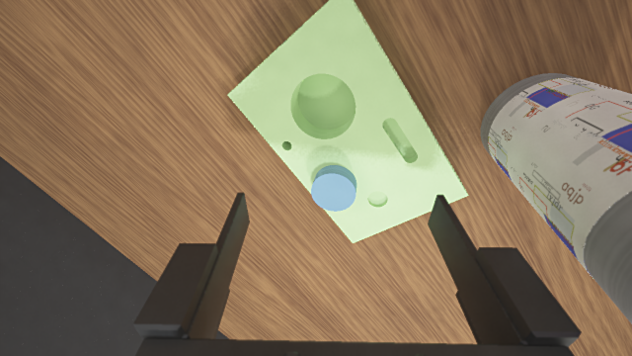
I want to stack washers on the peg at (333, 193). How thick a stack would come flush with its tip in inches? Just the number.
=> 0.5
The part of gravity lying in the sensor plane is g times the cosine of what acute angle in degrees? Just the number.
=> 58
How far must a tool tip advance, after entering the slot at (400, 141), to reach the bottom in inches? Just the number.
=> 0.3
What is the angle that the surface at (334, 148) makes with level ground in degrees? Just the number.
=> 0
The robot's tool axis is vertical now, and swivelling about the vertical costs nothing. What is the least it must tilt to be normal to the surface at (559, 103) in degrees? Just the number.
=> 90
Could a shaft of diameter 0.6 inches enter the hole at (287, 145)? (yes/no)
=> no
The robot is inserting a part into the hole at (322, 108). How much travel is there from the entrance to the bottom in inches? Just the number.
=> 0.8
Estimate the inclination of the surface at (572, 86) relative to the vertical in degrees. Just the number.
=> 0
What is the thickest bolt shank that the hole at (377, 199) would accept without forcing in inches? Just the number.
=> 0.6
